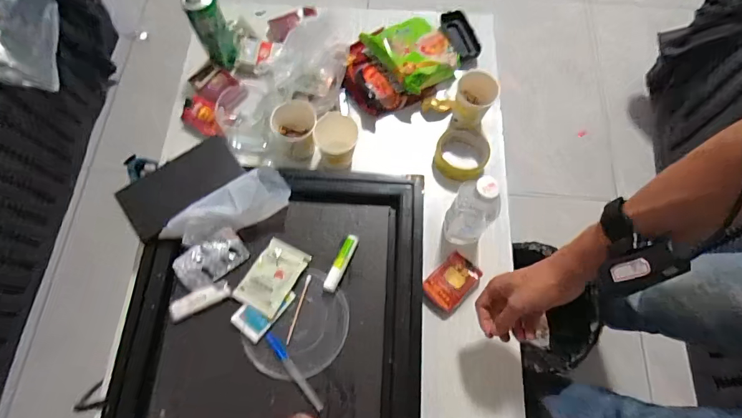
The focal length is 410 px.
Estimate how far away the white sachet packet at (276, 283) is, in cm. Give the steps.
Edges: (291, 245), (251, 306)
Real size ≈ 10.3 cm
Size in the image = sqrt((291 - 251)^2 + (306 - 245)^2) = 73 px
Depth = focal length * real size / size in the image = 410 * 10.3 / 73 = 57.8 cm
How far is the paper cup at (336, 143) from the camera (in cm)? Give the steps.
Edges: (336, 110), (336, 169)
Real size ≈ 9.6 cm
Size in the image = 169 - 110 = 59 px
Depth = focal length * real size / size in the image = 410 * 9.6 / 59 = 66.7 cm
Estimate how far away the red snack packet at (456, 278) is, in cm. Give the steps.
Edges: (471, 262), (432, 304)
Real size ≈ 8.7 cm
Size in the image = sqrt((471 - 432)^2 + (304 - 262)^2) = 57 px
Depth = focal length * real size / size in the image = 410 * 8.7 / 57 = 62.6 cm
